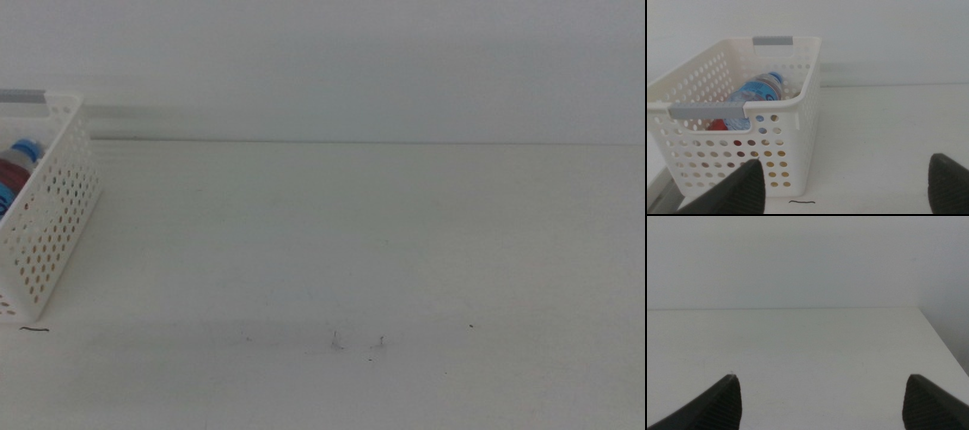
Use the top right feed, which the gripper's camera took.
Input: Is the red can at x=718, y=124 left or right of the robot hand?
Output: The answer is left.
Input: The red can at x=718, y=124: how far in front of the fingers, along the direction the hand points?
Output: Roughly 0.241m ahead of the tips.
